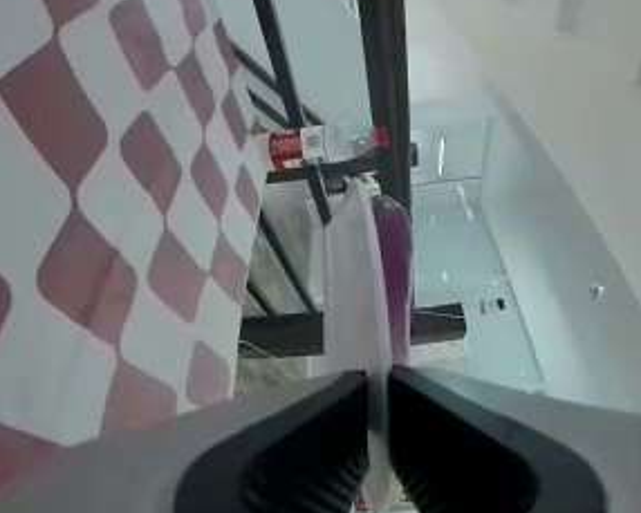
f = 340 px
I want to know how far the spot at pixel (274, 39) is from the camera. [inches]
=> approx. 20.4 in
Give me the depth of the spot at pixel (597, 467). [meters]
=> approx. 0.049 m
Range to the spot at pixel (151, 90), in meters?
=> approx. 0.299 m
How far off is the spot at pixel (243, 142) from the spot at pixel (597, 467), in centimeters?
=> approx. 54.0 cm
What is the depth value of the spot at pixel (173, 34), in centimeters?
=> approx. 33.0 cm
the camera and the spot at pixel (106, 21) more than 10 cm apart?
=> yes
